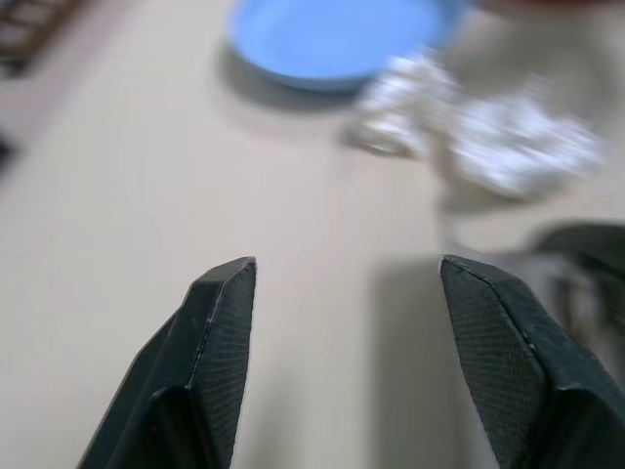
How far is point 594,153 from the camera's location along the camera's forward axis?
0.689ft

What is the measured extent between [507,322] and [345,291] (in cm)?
12.8

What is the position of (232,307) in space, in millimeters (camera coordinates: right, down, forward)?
(-16, 15, 80)

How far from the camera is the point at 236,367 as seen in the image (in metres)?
0.078

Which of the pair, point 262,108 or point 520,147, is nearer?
point 520,147

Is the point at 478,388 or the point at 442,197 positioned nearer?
the point at 478,388

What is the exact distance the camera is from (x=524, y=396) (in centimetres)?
6.2

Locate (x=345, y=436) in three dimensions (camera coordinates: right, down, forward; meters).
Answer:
(0.013, 0.082, 0.157)

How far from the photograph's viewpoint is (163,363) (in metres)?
0.061

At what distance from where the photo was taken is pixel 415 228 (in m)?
0.208

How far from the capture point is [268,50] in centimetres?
31.4

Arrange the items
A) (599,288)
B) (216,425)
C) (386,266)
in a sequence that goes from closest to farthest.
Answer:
(216,425), (599,288), (386,266)

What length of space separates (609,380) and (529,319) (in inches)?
0.55

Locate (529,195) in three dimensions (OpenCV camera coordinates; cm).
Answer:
(11.6, -2.1, 20.5)

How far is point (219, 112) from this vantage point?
0.292 meters

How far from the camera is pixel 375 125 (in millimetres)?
241

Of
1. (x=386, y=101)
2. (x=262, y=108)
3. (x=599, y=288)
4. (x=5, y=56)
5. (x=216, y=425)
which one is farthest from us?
(x=5, y=56)

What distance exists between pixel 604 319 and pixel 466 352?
105mm

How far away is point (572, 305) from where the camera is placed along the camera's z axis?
162mm

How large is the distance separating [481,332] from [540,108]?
213mm

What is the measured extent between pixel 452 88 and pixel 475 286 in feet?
0.714

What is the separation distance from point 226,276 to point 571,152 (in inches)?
8.17

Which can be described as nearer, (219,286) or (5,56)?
(219,286)
